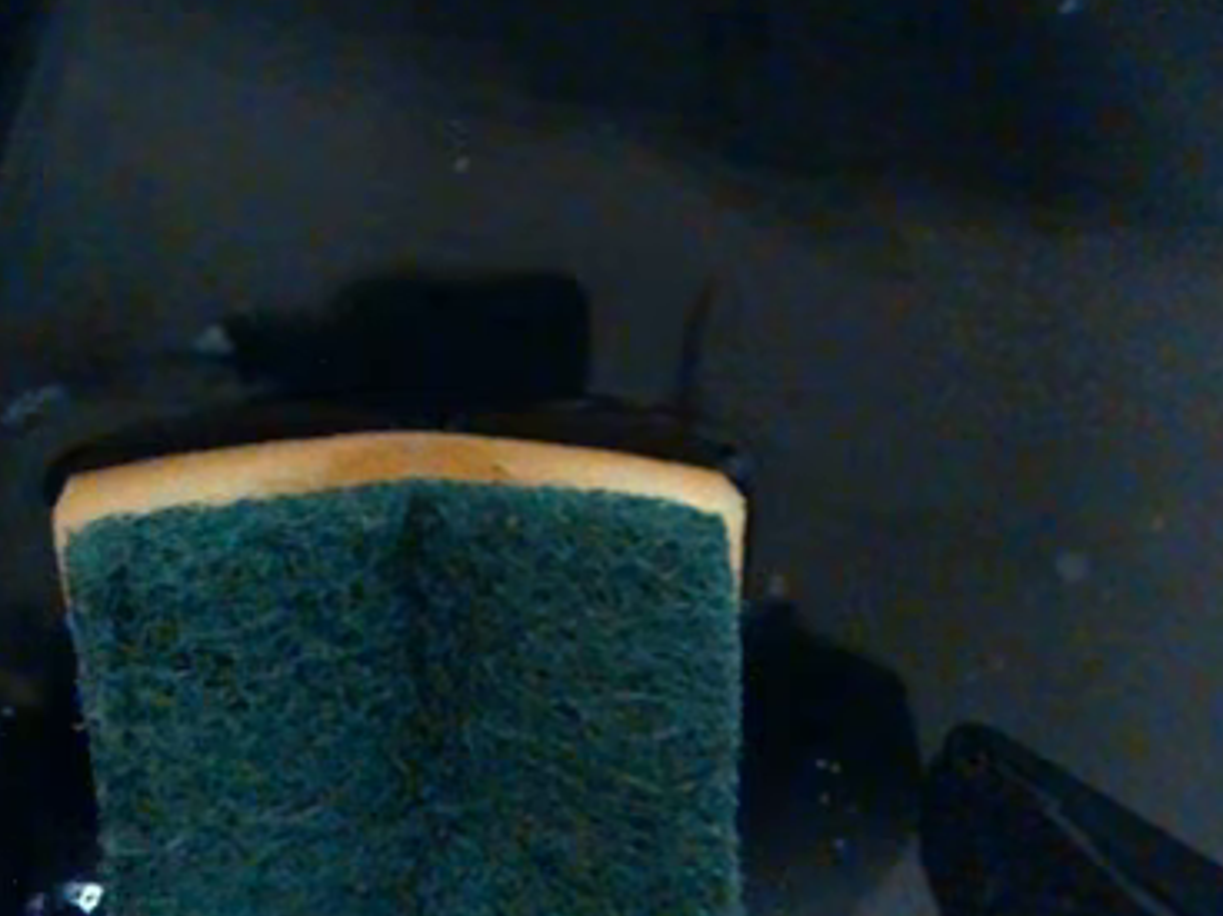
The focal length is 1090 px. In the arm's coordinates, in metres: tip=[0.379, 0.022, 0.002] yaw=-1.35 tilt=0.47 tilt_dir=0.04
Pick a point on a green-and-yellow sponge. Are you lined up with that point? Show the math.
Green-and-yellow sponge: pixel (408, 717)
Spot straight below the gripper: (474, 798)
Error right in the picture ≈ -0.007 m
Error up in the picture ≈ 0.011 m
Picture right, in the arm's axes = (cos(yaw), sin(yaw)) = (cos(-1.35), sin(-1.35)) = (0.219, -0.976)
Picture up, in the arm's axes = (-sin(yaw), cos(yaw)) = (0.976, 0.219)
Move = error right × picture right + error up × picture up = -0.007 × (0.219, -0.976) + 0.011 × (0.976, 0.219) = (0.009, 0.009) m
New position = tip + move = (0.379, 0.022) + (0.009, 0.009) = (0.388, 0.031) m
Length of the move = √(0.009² + 0.009²) = 0.013 m
Lined up (within 0.02 m)? 0.013 < 0.02, so yes
